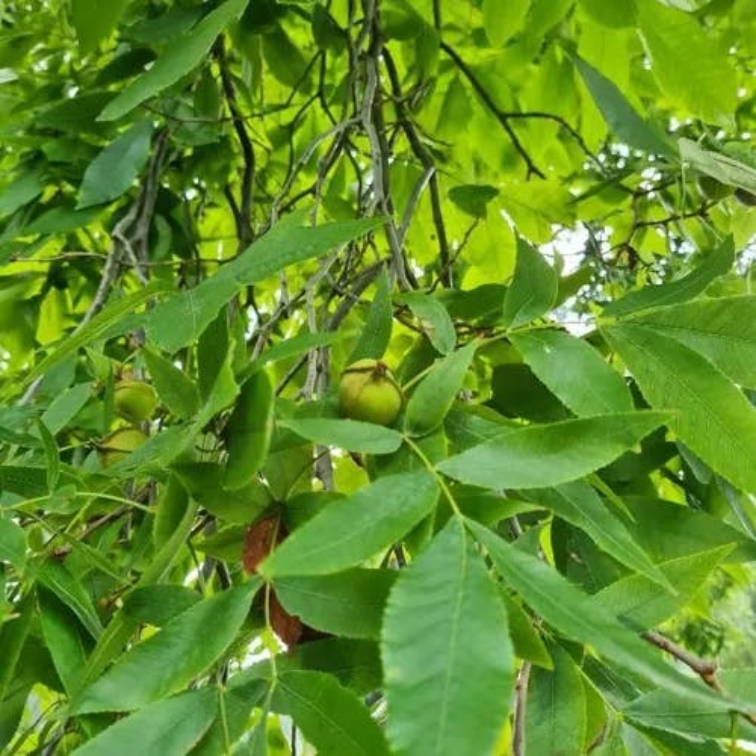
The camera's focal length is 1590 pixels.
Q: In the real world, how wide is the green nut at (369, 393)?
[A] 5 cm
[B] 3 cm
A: [B]
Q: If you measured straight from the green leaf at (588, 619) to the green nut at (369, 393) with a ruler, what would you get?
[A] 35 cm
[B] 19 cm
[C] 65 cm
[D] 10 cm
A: [B]
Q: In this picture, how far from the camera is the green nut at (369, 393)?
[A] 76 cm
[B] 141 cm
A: [A]
